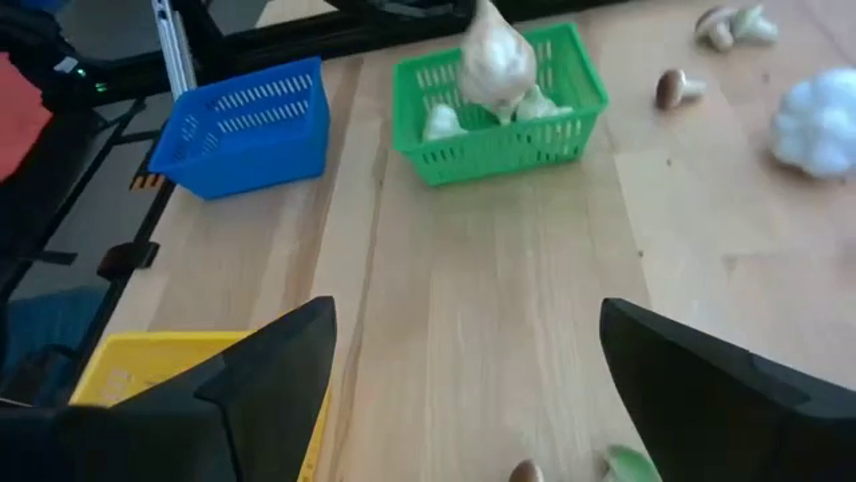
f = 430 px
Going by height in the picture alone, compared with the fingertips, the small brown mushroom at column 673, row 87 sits higher.
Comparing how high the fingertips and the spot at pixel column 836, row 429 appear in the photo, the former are higher.
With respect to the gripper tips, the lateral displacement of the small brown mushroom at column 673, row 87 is 18.0 cm right.
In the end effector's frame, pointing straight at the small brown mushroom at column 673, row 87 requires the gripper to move up.
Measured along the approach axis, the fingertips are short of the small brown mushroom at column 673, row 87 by 26.2 cm.
